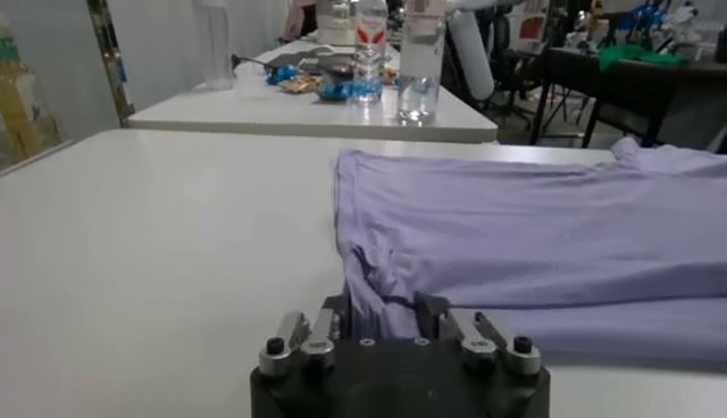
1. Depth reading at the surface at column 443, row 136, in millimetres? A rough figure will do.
541
